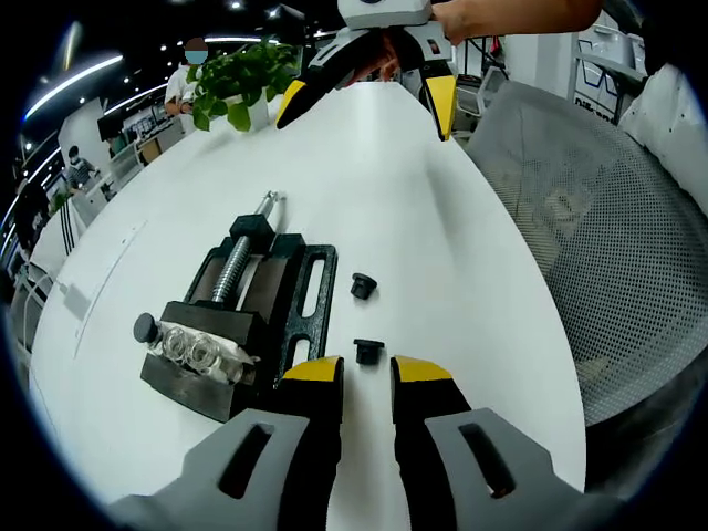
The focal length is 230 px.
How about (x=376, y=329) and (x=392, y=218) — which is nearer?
(x=376, y=329)

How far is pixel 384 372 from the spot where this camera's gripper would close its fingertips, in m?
0.02

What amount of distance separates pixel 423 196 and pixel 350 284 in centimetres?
14.4

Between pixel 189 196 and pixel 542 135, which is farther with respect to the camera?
pixel 189 196

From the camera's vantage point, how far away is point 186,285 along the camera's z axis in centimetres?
18.4

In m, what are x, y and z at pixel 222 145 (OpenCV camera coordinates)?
(-0.403, -0.327, 0.529)

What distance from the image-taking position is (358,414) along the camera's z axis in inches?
4.44

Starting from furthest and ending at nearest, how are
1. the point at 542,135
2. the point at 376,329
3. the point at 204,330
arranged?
the point at 542,135, the point at 376,329, the point at 204,330

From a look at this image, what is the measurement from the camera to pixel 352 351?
0.14 m

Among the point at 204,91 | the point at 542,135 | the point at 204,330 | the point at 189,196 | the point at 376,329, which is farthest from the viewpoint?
the point at 204,91

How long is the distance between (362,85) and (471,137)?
4.086 ft

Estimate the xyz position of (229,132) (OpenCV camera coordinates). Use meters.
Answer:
(-0.477, -0.455, 0.649)

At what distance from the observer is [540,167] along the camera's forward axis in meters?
0.20

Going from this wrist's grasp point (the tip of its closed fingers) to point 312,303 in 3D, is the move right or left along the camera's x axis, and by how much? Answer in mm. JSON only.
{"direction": "left", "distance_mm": 40}

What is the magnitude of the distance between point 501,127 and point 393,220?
0.788ft

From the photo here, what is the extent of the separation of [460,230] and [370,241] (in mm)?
89

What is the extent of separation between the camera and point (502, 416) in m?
0.10

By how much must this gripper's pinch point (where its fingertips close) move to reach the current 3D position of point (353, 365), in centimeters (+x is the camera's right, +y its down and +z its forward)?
(-0.9, 0.7, 1.9)

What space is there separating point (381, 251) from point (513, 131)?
0.27 meters

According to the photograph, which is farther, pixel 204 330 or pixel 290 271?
pixel 290 271

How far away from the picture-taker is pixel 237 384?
90 millimetres

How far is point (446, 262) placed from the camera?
186 mm

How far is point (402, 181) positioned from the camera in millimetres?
280

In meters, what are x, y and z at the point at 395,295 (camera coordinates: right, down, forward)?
(0.024, 0.027, 0.168)

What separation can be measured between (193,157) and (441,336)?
76.3 centimetres

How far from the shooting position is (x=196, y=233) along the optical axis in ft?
0.80

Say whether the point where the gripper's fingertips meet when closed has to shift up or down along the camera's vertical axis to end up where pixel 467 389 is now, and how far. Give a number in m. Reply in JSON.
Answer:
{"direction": "down", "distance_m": 0.021}
